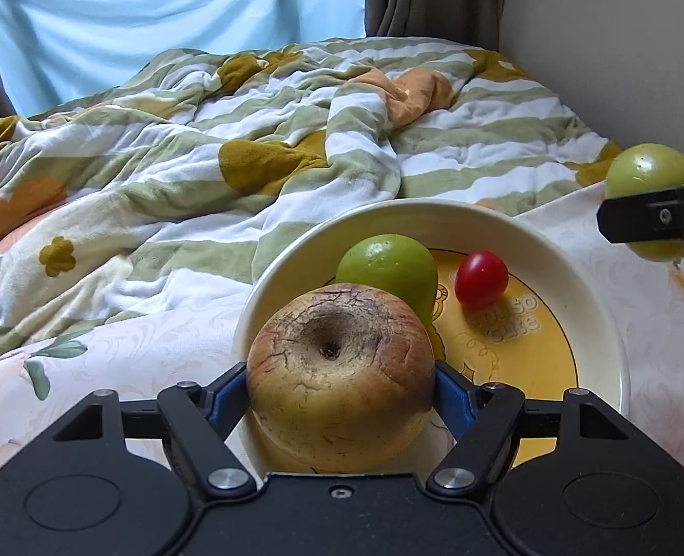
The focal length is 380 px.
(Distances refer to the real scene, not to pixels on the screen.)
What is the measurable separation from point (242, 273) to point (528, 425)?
40.8 cm

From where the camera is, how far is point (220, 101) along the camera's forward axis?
0.779 m

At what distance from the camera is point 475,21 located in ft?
3.419

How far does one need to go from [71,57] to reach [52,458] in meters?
1.437

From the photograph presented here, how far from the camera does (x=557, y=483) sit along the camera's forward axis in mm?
53

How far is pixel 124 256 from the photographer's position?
502mm

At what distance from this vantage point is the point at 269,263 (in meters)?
0.429

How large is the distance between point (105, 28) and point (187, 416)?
4.532 feet

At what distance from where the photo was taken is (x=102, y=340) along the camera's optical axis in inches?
8.60

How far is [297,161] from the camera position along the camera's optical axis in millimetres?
546

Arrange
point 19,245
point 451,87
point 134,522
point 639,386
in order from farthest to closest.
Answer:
point 451,87
point 19,245
point 639,386
point 134,522

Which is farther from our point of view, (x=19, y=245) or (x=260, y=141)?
(x=260, y=141)

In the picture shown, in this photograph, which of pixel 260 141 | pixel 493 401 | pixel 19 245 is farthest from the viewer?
pixel 260 141

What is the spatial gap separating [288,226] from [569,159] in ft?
1.756

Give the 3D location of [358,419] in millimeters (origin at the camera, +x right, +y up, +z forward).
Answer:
(5, -44, 114)

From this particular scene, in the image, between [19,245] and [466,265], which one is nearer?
[466,265]

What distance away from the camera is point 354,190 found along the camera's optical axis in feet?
1.505

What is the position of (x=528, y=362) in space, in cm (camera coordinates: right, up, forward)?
(10.1, -4.6, 18.8)

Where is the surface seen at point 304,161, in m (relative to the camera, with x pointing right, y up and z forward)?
(-0.055, 0.170, 0.541)

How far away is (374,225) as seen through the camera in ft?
0.736

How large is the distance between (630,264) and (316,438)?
26.3cm

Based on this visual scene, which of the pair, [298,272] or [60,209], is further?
[60,209]

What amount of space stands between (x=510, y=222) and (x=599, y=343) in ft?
0.289
